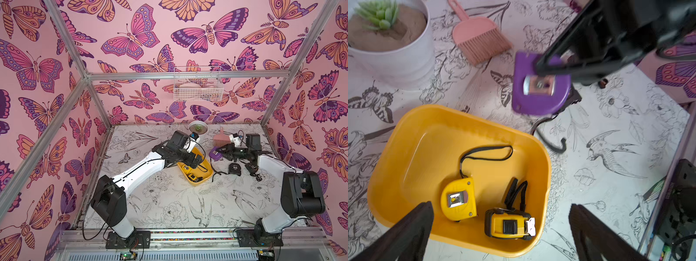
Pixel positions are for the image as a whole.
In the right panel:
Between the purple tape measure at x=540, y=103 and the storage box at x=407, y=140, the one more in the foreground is the purple tape measure.
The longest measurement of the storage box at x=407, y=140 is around 24.0 cm.
